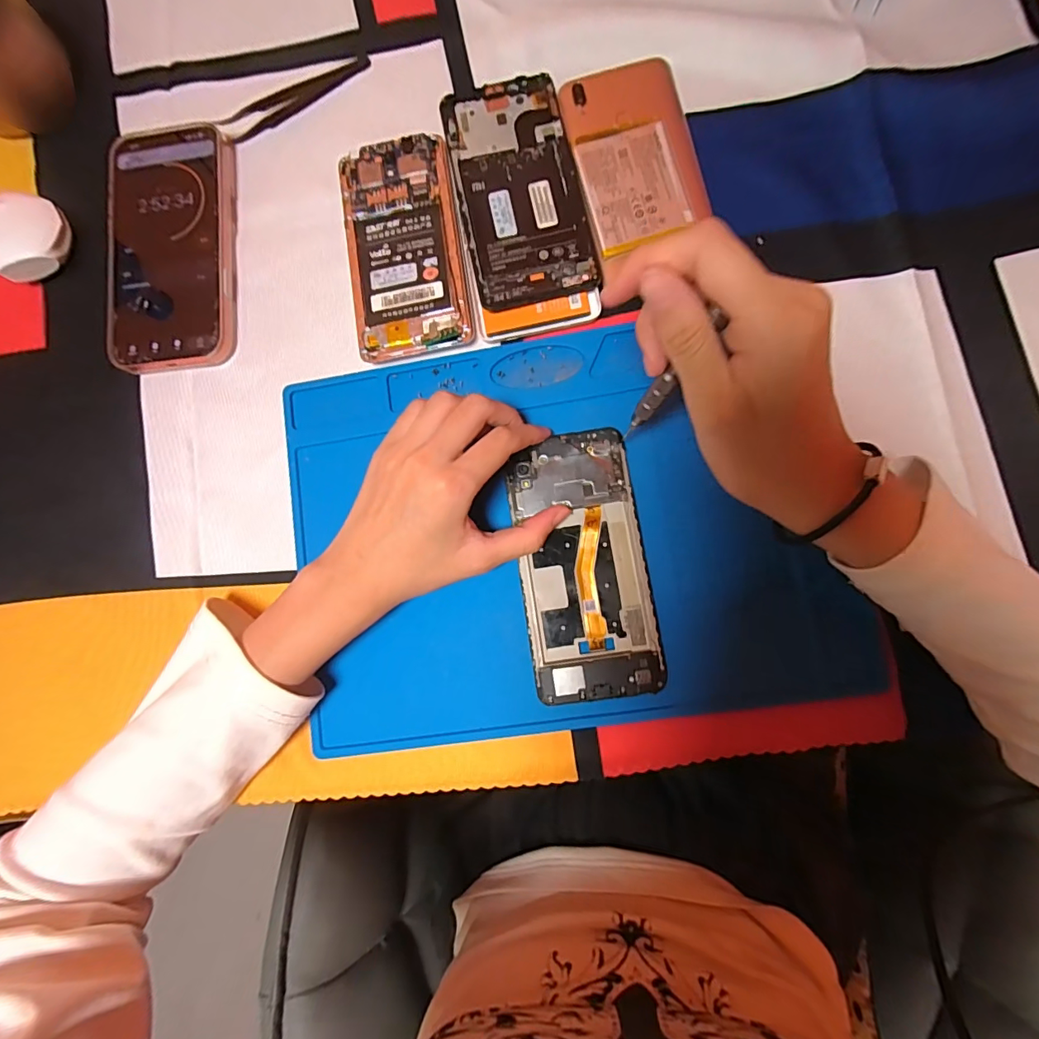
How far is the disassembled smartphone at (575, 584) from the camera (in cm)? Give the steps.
Opposite edges: (565, 434), (603, 698)
True size across the view ≈ 15.2 cm
Apparent size = √((603 - 565)² + (698 - 434)²) = 267 px
Focal length ≈ 480 px
Distance from the camera = focal length · true size / apparent size = 480 · 15.2 / 267 = 27.3 cm
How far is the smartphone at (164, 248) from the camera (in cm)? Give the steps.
Opposite edges: (172, 128), (172, 370)
True size across the view ≈ 16.2 cm
Apparent size = 370 - 128 = 242 px
Distance from the camera = focal length · true size / apparent size = 480 · 16.2 / 242 = 32.1 cm
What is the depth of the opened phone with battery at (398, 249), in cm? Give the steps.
Opposite edges: (385, 142), (420, 355)
True size across the view ≈ 13.7 cm
Apparent size = √((420 - 385)² + (355 - 142)²) = 216 px
Distance from the camera = focal length · true size / apparent size = 480 · 13.7 / 216 = 30.4 cm
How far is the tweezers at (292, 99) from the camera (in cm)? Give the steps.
Opposite edges: (227, 135), (371, 63)
True size across the view ≈ 11.1 cm
Apparent size = √((371 - 227)² + (135 - 63)²) = 161 px
Distance from the camera = focal length · true size / apparent size = 480 · 11.1 / 161 = 33.1 cm
